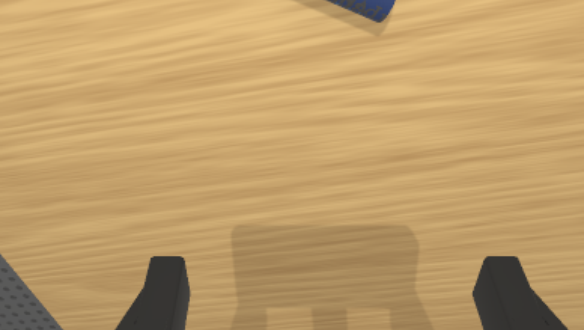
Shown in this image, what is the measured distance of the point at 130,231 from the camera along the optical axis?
1.138 ft

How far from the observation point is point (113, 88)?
0.896 feet

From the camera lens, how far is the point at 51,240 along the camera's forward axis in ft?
1.161

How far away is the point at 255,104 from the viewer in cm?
27.9

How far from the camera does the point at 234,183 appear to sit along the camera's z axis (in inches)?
12.48

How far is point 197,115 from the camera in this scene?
0.284 m
